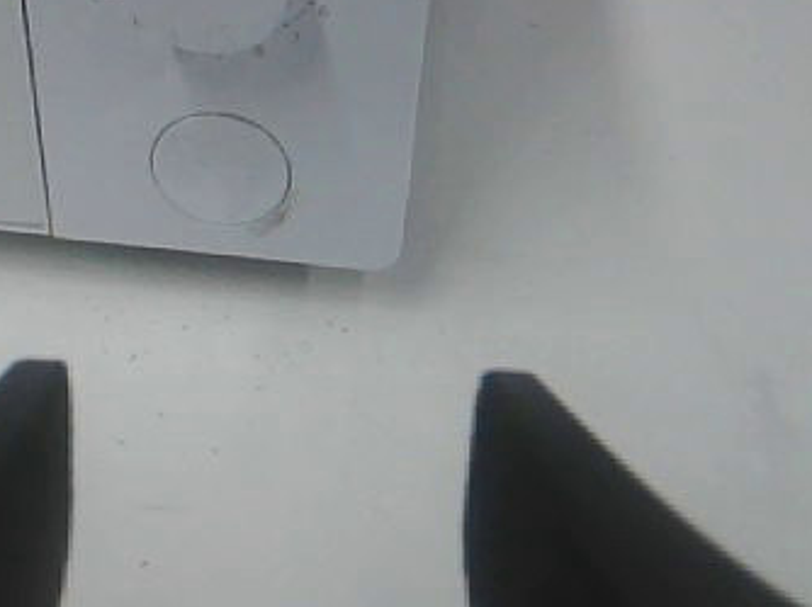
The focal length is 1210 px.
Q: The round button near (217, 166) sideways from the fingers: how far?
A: Left: 1.2 cm
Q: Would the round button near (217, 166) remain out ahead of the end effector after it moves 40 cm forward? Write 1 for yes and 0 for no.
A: 0
